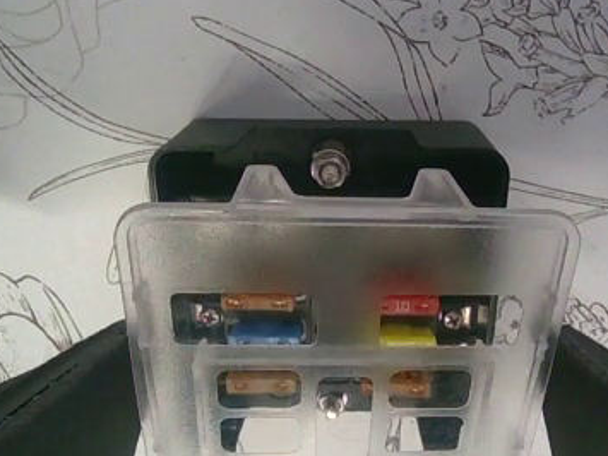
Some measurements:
the red fuse separation from fingertips	0.03 metres
fingertips to the fuse box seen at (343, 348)	0.02 metres
